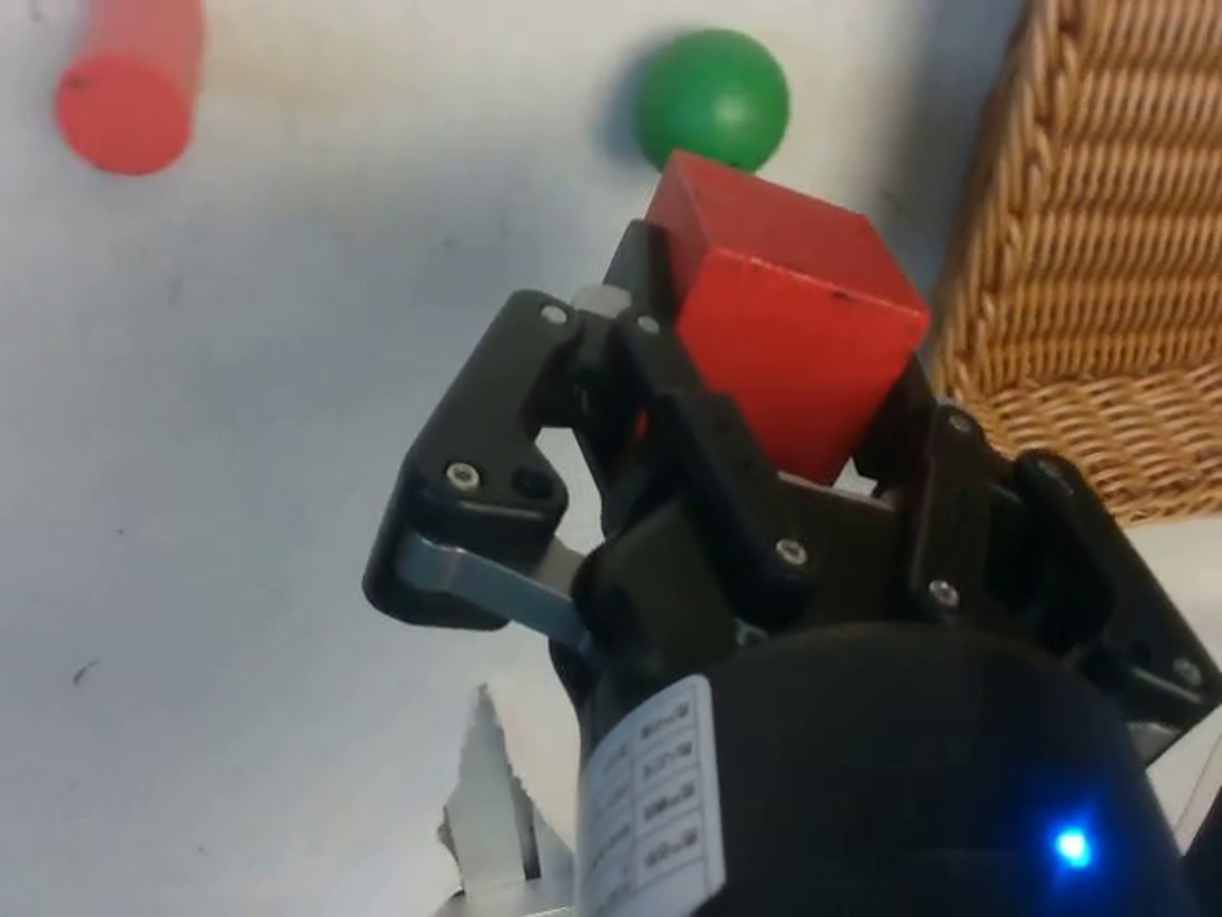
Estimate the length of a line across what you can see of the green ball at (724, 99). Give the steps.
Real size ≈ 4.1 cm
Endpoints: (638, 98), (787, 101)
Size in pixels = √((787 − 638)² + (101 − 98)²) = 149 px
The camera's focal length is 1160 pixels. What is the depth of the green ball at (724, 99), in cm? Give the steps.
Distance = focal length × real size / size in pixels = 1160 × 4.1 / 149 = 31.9 cm
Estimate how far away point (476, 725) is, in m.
0.511
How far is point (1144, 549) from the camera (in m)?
0.540
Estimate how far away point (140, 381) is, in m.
0.370
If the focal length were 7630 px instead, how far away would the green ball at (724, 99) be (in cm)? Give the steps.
Distance = focal length × real size / size in pixels = 7630 × 4.1 / 149 = 210.0 cm
